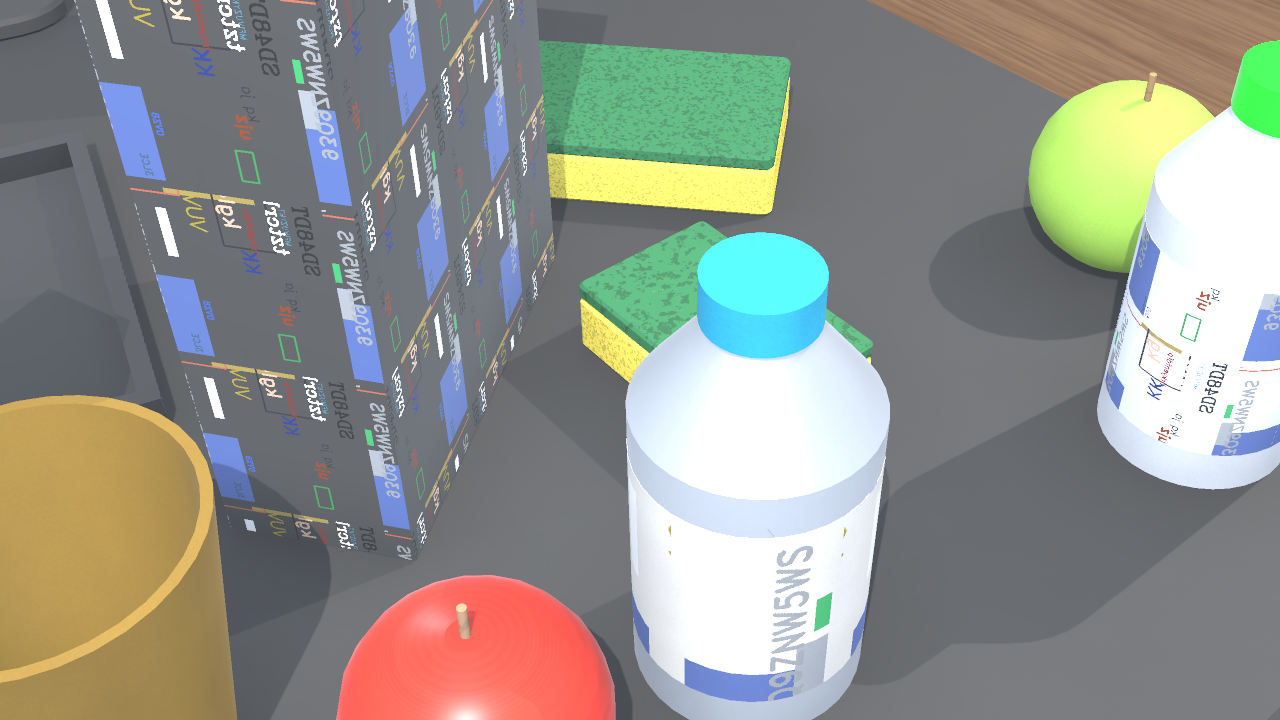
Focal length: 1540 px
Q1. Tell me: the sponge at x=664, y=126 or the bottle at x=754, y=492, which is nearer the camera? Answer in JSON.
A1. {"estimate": "bottle"}

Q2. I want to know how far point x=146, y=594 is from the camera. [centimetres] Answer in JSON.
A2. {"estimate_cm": 41.0}

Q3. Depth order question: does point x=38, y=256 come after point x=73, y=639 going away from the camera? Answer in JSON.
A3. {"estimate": true}

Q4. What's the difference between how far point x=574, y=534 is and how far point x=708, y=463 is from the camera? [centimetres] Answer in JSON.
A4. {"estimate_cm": 11.6}

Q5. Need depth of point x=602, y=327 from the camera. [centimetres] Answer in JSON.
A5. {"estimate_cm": 51.8}

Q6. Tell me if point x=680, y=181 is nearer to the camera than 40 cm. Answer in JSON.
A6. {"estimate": false}

